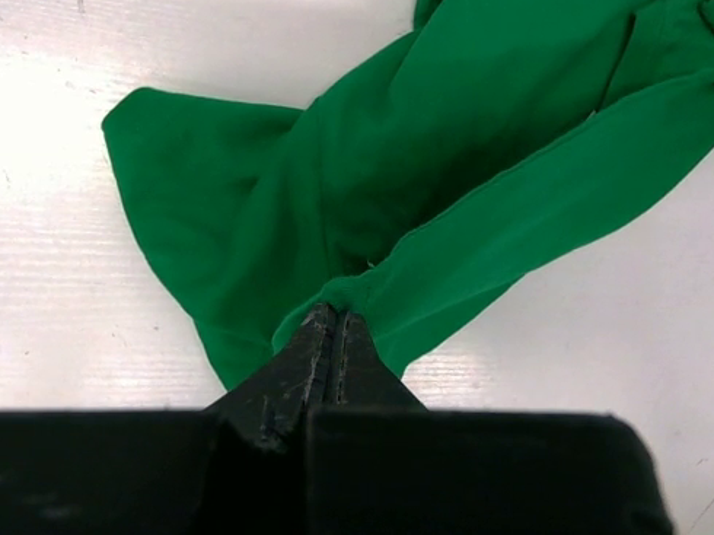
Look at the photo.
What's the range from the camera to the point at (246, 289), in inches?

~11.6 inches

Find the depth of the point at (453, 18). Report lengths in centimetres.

~28.9 centimetres

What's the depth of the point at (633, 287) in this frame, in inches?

~15.9 inches

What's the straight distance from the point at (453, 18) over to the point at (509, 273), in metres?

~0.138 metres

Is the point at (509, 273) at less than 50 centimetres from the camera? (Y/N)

Y

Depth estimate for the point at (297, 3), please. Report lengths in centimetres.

~29.3 centimetres

